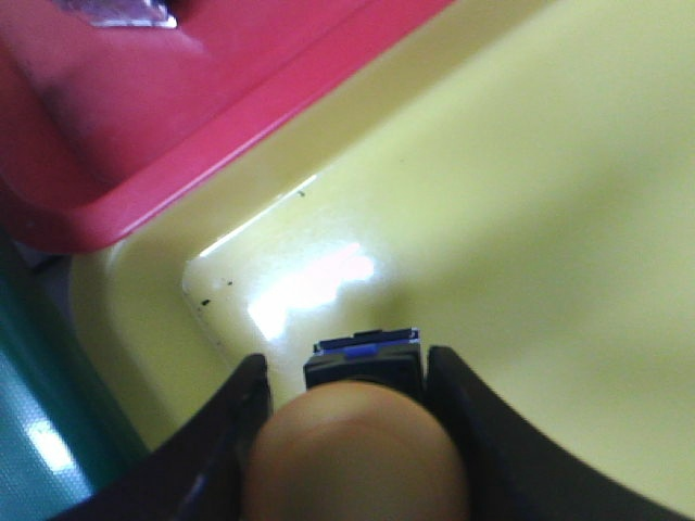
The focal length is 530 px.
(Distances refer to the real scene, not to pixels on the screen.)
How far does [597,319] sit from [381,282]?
72mm

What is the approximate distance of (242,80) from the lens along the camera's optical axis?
0.626ft

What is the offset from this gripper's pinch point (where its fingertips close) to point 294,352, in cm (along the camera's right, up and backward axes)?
(-2.1, -0.5, -7.5)

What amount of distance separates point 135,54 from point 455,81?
115 millimetres

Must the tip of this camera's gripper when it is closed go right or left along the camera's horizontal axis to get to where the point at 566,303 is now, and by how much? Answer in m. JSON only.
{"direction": "right", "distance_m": 0.071}

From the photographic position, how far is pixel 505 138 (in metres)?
0.181

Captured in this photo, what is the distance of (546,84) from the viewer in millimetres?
180

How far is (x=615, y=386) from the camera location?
17.8 cm

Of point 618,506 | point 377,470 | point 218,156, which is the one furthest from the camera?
point 218,156

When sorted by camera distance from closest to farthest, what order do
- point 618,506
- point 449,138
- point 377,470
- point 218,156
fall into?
point 618,506 < point 377,470 < point 218,156 < point 449,138

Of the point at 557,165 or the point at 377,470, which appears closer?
the point at 377,470

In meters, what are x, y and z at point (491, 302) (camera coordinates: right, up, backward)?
(0.050, -0.018, -0.183)

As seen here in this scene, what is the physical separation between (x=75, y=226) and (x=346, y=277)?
8.8 centimetres

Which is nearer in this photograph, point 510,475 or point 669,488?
point 510,475

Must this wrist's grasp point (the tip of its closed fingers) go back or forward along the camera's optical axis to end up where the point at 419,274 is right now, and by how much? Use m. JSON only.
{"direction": "forward", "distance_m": 0.069}

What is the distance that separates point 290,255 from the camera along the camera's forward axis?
19.1cm

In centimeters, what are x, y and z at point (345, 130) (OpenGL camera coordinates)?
(0.1, 4.0, -18.1)

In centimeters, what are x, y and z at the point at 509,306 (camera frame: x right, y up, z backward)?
(5.6, -2.0, -18.2)

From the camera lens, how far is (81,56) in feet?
0.647

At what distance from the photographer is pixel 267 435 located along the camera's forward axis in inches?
3.46

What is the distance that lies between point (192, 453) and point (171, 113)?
5.77 inches

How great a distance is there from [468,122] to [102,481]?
151mm

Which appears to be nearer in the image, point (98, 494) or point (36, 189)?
point (98, 494)

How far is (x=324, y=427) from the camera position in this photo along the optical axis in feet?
0.282

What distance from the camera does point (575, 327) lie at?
0.588 feet

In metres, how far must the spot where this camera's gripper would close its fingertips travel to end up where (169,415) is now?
0.071
